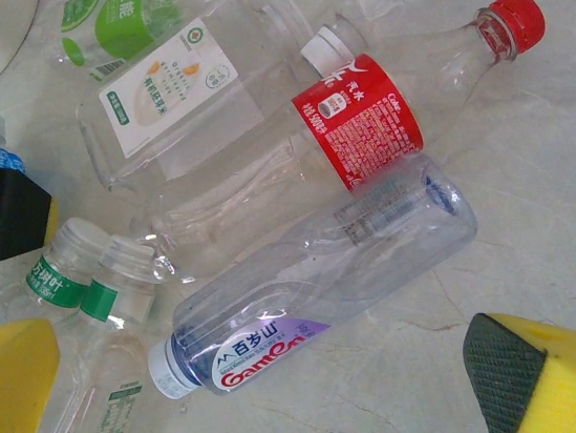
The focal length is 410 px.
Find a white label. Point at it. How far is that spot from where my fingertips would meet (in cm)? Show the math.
Where the fingertips would meet: pixel (260, 337), depth ≈ 9.3 cm
White label: pixel (176, 78), depth ≈ 26.4 cm
Ahead = object depth − fingertip depth = 26.4 − 9.3 = 17.1 cm
Right of the fingertips ≈ -5.1 cm
Down from the fingertips ≈ -10.1 cm
Distance = √(ahead² + right² + down²) = √(17.1² + (-5.1)² + (-10.1)²) = 20.5 cm
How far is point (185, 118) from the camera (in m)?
0.249
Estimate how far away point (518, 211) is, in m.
0.216
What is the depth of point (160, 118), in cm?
25.6
